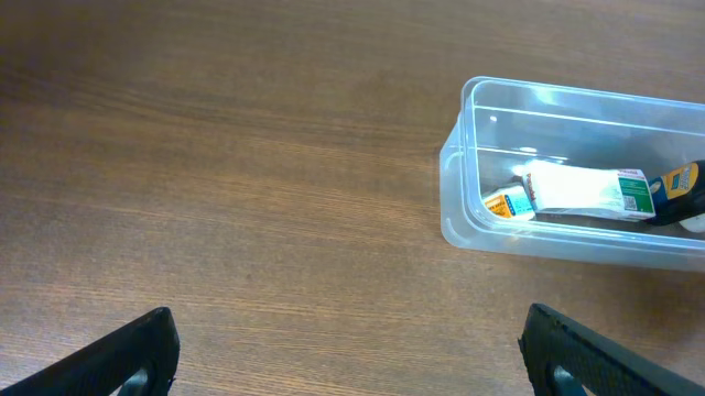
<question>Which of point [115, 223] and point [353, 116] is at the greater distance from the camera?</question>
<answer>Point [353, 116]</answer>
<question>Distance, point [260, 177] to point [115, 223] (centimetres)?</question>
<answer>13.4 cm</answer>
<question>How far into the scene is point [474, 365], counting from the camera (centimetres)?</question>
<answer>30.8 cm</answer>
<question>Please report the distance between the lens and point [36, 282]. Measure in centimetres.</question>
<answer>29.3 cm</answer>
